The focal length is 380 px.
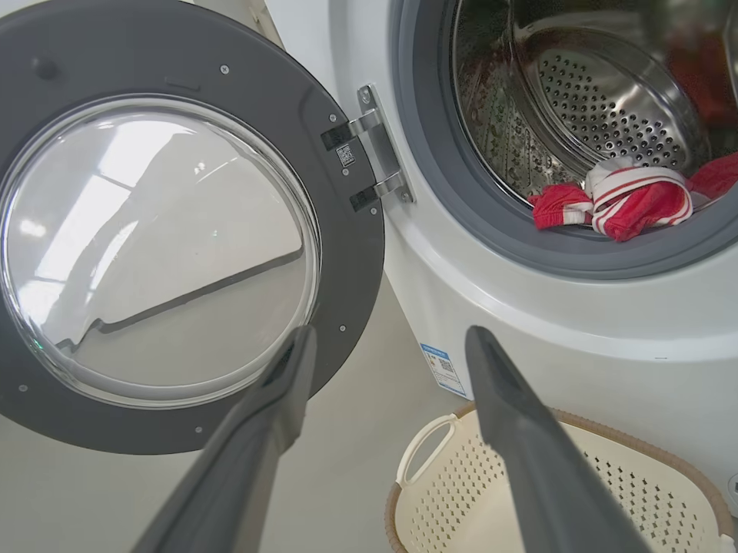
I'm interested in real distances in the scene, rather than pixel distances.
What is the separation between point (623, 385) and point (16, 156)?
0.568 m

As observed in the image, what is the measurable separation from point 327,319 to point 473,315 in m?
0.174

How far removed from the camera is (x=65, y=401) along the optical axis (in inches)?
14.03

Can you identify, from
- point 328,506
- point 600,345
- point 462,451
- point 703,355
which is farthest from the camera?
point 328,506

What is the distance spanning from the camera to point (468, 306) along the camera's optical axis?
0.446m

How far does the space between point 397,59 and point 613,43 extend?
0.312 meters

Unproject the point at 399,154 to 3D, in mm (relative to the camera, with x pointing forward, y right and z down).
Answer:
(409, 33, -133)

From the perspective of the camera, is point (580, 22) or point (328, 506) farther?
point (328, 506)

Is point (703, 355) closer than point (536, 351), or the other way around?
point (703, 355)

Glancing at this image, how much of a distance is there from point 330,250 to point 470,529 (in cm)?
36.9

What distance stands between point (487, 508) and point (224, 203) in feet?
1.524

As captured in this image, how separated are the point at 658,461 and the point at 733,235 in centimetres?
20.7

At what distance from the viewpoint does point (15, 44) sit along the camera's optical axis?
11.05 inches

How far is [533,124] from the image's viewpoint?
1.731ft

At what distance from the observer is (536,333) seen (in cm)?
39.2

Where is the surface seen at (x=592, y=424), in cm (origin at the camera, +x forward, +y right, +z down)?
(36.0, 21.9, 14.5)

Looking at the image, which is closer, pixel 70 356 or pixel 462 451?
pixel 70 356

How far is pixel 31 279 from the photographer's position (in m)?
0.331

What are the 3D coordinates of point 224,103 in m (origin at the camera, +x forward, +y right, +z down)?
(0.341, -0.131, -0.157)

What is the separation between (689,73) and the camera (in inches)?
16.71

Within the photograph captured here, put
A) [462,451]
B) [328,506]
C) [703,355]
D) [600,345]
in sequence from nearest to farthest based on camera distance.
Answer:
1. [703,355]
2. [600,345]
3. [462,451]
4. [328,506]

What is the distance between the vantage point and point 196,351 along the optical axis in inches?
15.59

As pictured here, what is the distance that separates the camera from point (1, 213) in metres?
0.311
